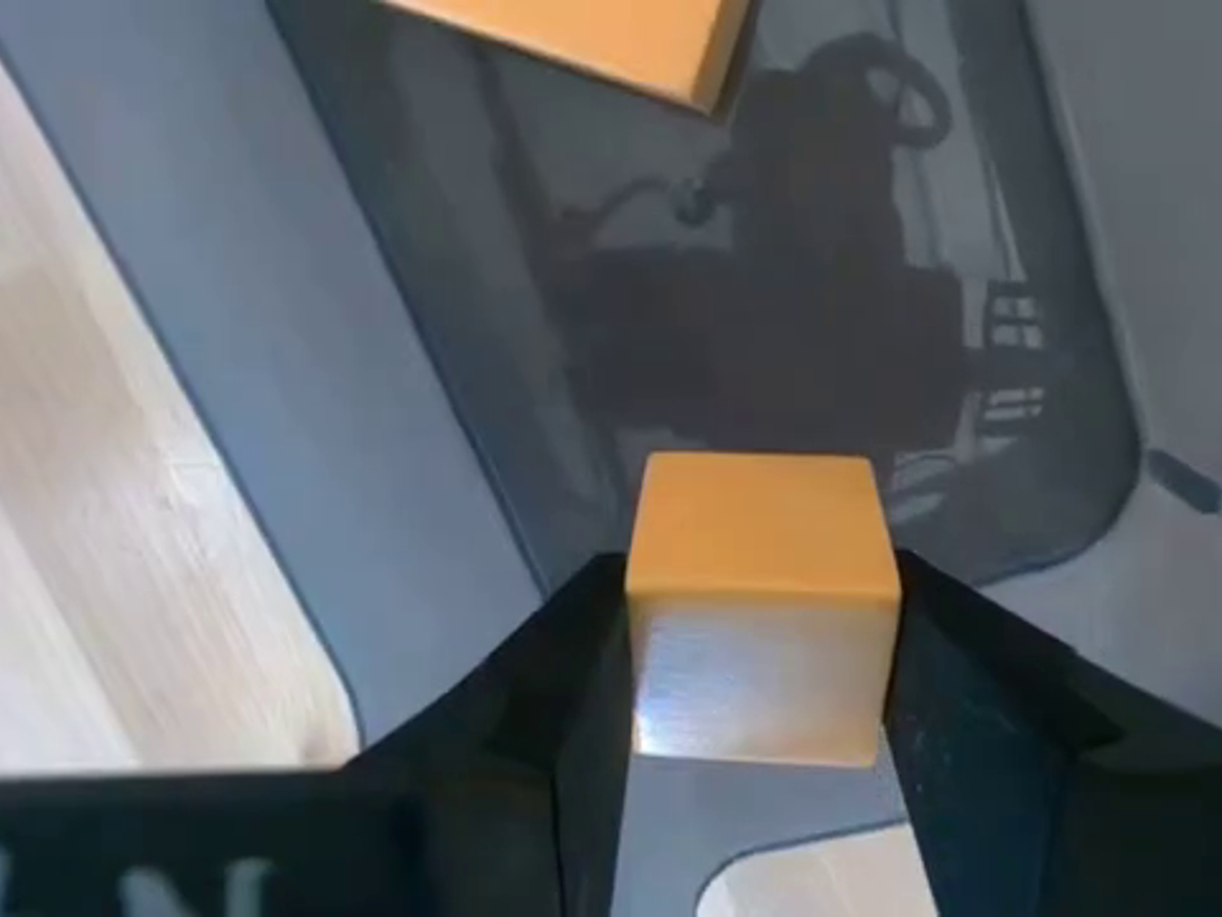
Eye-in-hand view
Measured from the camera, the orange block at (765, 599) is 9.1 centimeters away.
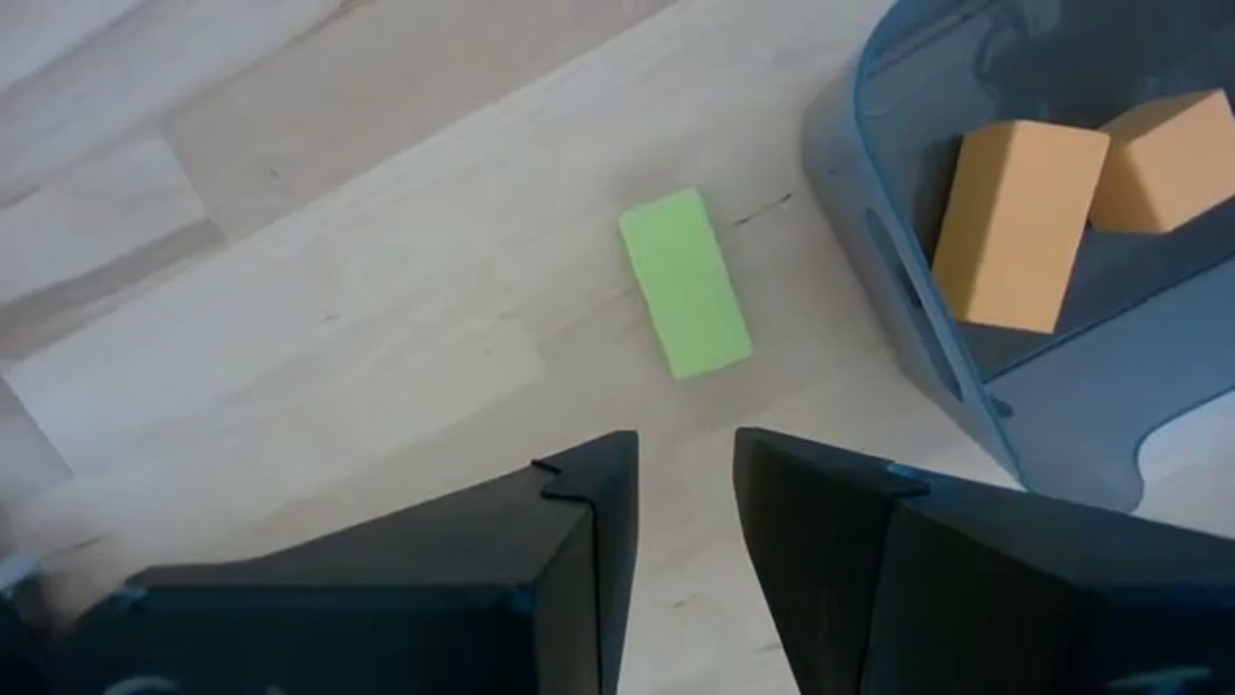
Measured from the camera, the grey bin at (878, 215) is 15.5 centimeters away.
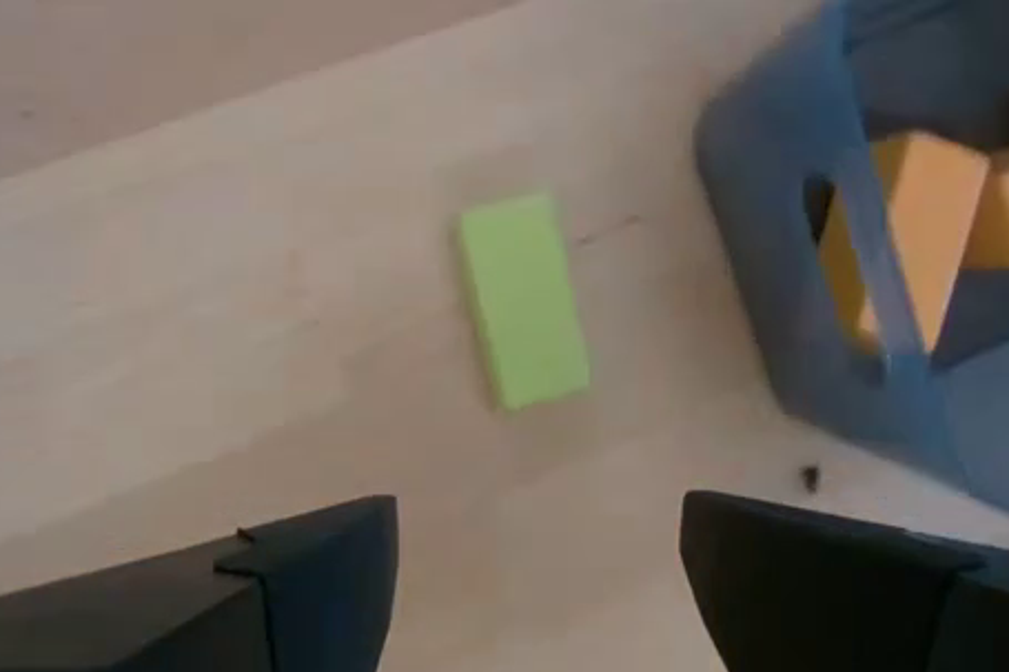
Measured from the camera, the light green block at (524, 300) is 21.5 centimeters away.
